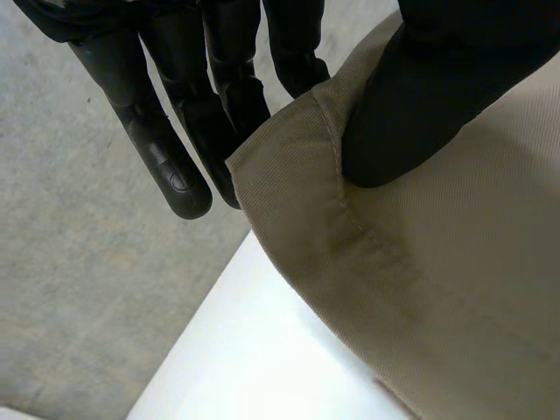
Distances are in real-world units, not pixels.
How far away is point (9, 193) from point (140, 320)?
265 mm

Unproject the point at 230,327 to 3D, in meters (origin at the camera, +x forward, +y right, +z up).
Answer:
(0.433, -0.063, -0.145)

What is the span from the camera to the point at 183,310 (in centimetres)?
57.7

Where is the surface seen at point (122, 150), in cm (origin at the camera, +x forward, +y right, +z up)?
(52.2, -24.2, 9.6)

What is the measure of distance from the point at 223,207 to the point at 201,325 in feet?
0.635

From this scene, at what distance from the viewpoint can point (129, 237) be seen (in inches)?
21.16

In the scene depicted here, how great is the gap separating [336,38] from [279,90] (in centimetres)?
15.4

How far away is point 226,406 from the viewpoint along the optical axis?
0.342 m

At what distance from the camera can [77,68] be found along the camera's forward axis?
0.491 m

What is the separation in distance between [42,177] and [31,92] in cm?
11.8

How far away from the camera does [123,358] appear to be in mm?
551

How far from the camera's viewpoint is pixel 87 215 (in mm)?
513

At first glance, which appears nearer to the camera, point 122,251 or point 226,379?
point 226,379

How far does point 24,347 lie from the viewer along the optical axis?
0.499m

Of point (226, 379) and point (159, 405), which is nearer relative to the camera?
point (226, 379)

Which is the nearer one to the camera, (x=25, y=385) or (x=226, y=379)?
(x=226, y=379)

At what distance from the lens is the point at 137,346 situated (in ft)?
1.826

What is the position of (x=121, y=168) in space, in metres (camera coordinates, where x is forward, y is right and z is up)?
(0.524, -0.244, 0.068)

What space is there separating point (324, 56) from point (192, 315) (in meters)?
0.517

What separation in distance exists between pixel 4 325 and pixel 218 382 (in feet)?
1.132

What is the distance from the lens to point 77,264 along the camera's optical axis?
1.688 feet
